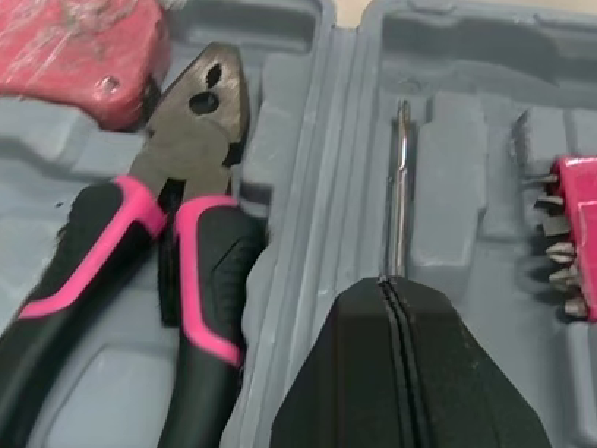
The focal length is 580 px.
the tool case at 474,68 observed depth: 189 millimeters
sensor-to-pixel 2,147 distance: 166 millimeters
depth to pixel 378,196: 156 millimeters
camera depth of pixel 439,240: 146 millimeters
line length the tool case at 474,68 to pixel 439,240: 74 millimeters
